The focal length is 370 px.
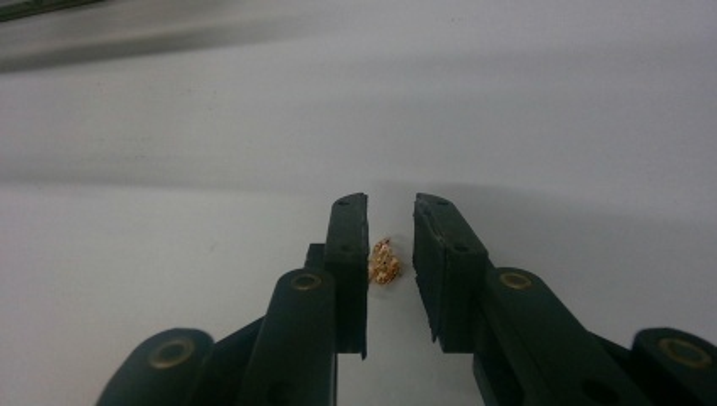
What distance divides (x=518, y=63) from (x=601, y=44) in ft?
0.084

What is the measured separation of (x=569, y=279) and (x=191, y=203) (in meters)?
0.148

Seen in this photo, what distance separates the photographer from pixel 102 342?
0.537 ft

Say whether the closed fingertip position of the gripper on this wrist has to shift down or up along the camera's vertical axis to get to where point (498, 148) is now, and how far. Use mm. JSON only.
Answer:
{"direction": "up", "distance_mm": 25}

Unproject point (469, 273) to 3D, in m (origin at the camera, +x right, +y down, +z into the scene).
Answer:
(0.022, 0.014, 0.073)

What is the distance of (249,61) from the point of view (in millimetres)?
167

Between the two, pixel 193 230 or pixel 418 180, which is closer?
pixel 418 180

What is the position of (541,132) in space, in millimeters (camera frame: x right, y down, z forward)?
(61, -23, 121)

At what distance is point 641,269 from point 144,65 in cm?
22.9

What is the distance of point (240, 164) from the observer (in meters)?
0.158

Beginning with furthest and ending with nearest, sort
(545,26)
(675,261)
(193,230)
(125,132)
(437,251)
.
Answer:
(125,132)
(193,230)
(545,26)
(675,261)
(437,251)

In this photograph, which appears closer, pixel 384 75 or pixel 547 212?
pixel 547 212

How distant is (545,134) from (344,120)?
0.072 meters

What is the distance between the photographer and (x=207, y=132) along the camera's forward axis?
0.167 metres

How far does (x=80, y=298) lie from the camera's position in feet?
0.568

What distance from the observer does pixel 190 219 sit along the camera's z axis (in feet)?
0.528

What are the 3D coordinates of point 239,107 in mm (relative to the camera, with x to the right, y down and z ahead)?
(-53, -42, 164)

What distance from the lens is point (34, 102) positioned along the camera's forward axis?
0.215m

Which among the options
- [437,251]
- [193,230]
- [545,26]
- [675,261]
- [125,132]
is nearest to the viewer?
[437,251]

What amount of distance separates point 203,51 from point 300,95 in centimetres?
6.3

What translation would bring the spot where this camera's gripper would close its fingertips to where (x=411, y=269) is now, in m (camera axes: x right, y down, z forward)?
(0.010, 0.016, 0.013)

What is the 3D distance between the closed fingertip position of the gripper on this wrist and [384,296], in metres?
0.030

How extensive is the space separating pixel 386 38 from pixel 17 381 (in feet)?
0.762

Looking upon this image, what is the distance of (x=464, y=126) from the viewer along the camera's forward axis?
12.9 centimetres

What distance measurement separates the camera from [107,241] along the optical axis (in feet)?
0.573

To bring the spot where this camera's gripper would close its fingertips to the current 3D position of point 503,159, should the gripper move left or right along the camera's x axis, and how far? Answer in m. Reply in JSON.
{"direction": "right", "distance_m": 0.040}

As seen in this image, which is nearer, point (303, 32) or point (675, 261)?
point (675, 261)
